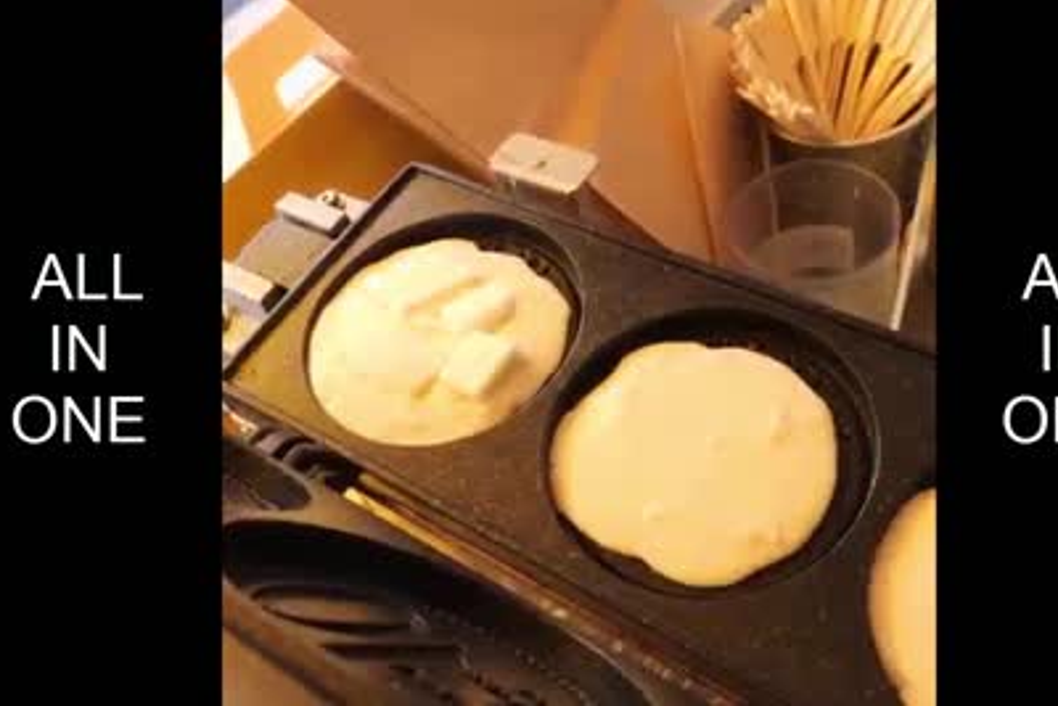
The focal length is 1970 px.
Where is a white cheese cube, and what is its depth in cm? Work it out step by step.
Pixel: (477, 363)
Edge pixels: (448, 384), (506, 339)
Apparent span = √((506 - 448)² + (384 - 339)²) = 73 px
True span ≈ 2.2 cm
Distance = focal length · true span / apparent span = 1970 · 2.2 / 73 = 59.4 cm
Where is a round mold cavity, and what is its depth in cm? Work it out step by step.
Pixel: (789, 355)
Edge pixels: (551, 416), (876, 442)
Apparent span = √((876 - 551)² + (442 - 416)²) = 326 px
True span ≈ 9.9 cm
Distance = focal length · true span / apparent span = 1970 · 9.9 / 326 = 59.8 cm
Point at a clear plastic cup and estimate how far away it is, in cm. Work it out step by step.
Pixel: (818, 236)
Edge pixels: (731, 202), (897, 271)
Apparent span = √((897 - 731)² + (271 - 202)²) = 180 px
True span ≈ 7.0 cm
Distance = focal length · true span / apparent span = 1970 · 7.0 / 180 = 76.6 cm
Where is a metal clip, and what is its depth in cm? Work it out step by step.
Pixel: (543, 173)
Edge pixels: (493, 154), (591, 191)
Apparent span = √((591 - 493)² + (191 - 154)²) = 105 px
True span ≈ 3.5 cm
Distance = focal length · true span / apparent span = 1970 · 3.5 / 105 = 65.7 cm
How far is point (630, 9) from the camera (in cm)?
74.6
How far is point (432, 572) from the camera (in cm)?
54.0
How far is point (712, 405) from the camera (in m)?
0.593
